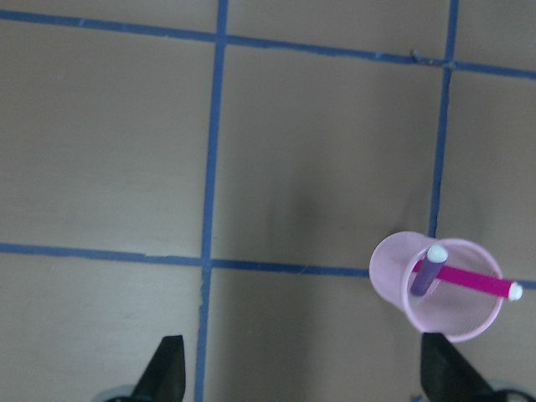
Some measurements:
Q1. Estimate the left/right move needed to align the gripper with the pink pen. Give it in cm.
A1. Right: 16.8 centimetres.

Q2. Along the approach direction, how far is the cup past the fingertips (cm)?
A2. ~21.0 centimetres.

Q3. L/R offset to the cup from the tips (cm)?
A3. Right: 16.3 centimetres.

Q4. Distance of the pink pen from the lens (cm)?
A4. ~30.5 centimetres.

